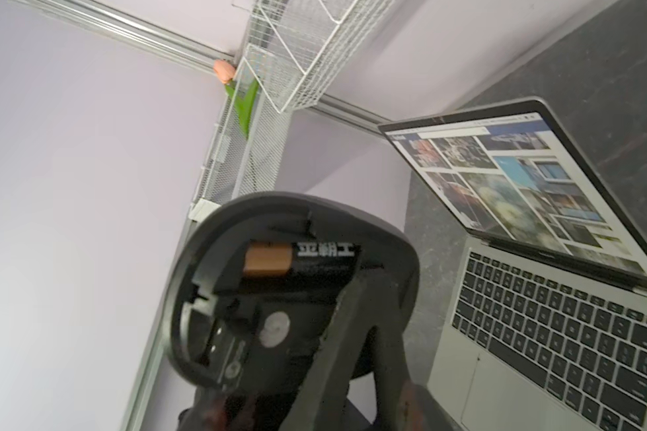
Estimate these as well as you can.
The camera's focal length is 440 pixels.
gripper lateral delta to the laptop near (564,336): Right by 25.3 centimetres
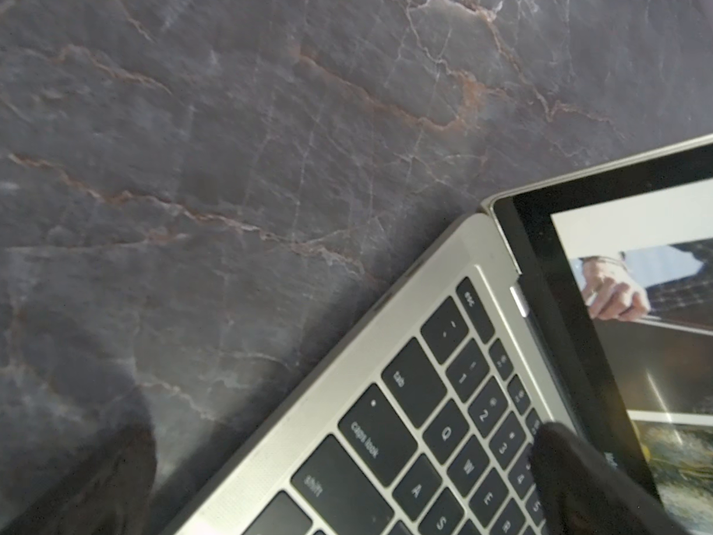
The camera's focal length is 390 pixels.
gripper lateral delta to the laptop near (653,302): Right by 10.5 centimetres
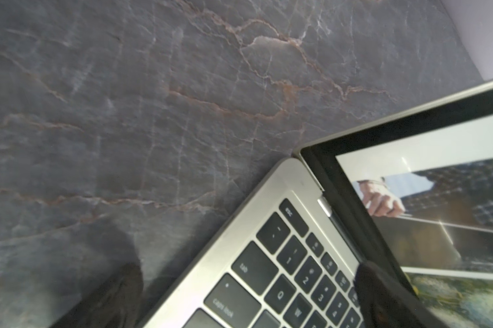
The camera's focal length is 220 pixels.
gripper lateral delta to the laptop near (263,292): Right by 1.0 centimetres
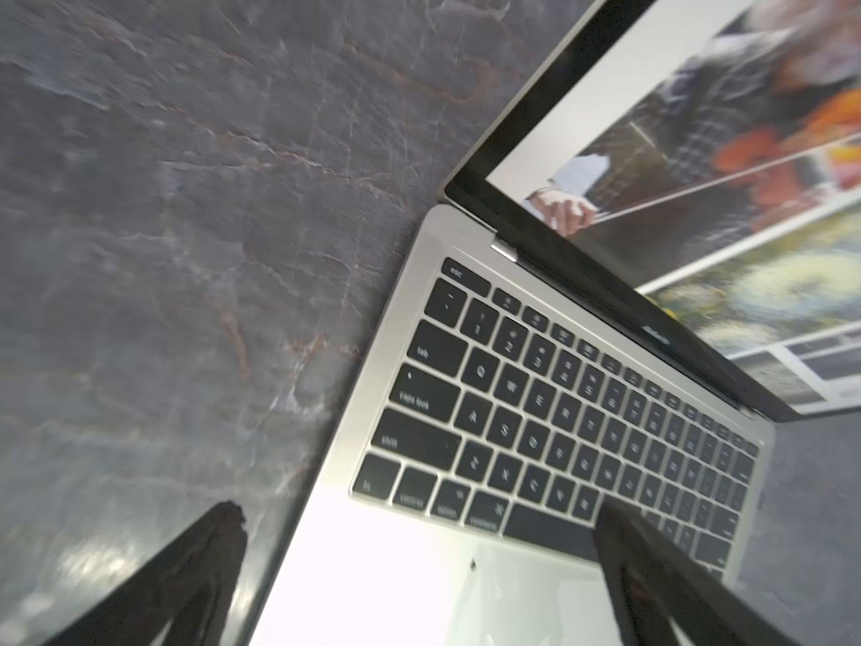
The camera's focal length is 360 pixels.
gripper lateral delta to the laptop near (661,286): Right by 11.9 centimetres
